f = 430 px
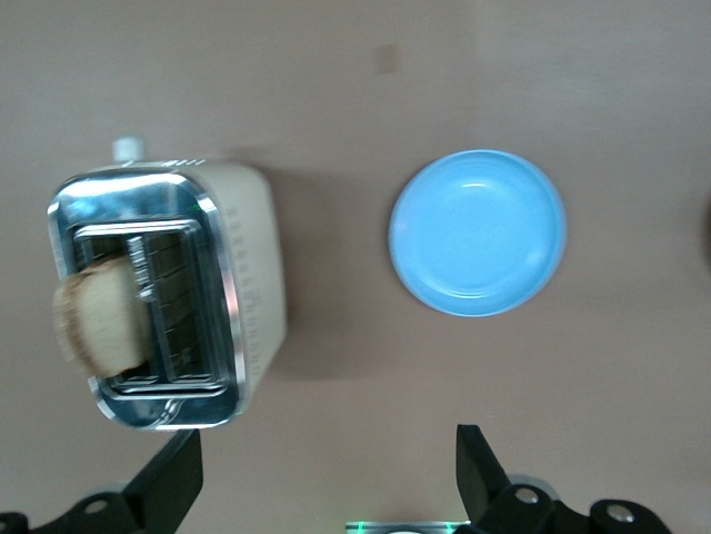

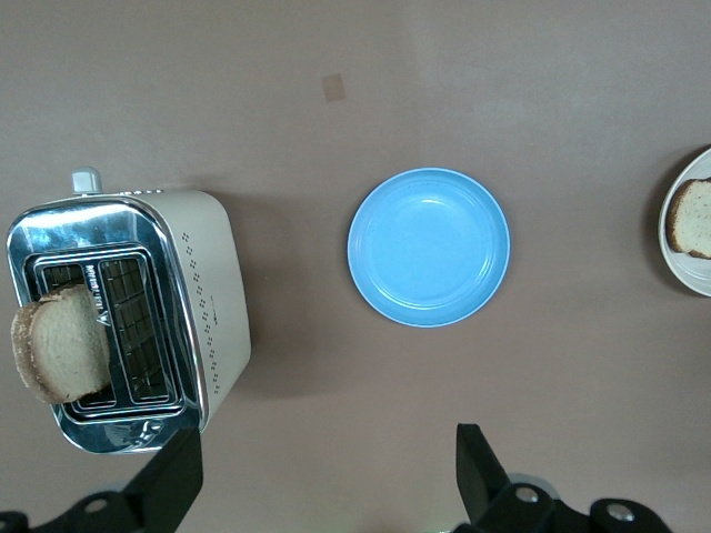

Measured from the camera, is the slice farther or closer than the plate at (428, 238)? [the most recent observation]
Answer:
closer
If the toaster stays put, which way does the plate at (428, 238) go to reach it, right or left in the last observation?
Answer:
left
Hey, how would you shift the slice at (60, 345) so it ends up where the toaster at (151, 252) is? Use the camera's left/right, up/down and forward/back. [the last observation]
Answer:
0.078 m to the right; 0.080 m up; 0.003 m forward
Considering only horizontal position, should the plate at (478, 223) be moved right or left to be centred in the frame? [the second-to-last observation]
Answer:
left
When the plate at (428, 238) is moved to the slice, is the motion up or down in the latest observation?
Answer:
down
